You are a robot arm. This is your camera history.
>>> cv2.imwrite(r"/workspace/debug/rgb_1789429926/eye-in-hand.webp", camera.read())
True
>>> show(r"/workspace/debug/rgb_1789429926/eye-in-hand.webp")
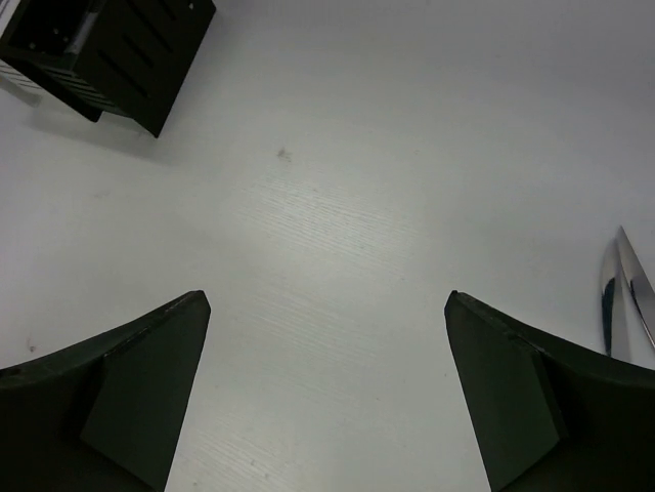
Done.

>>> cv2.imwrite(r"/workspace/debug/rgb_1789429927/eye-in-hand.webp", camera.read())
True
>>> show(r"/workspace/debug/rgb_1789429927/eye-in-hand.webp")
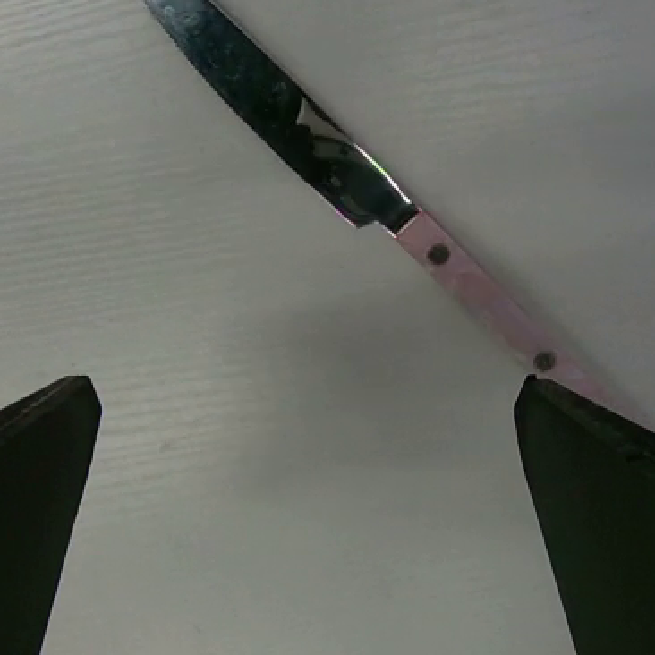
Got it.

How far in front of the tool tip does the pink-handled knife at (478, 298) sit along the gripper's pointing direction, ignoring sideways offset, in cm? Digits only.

5.2

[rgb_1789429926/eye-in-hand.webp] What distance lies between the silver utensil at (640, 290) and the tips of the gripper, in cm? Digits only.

31.5

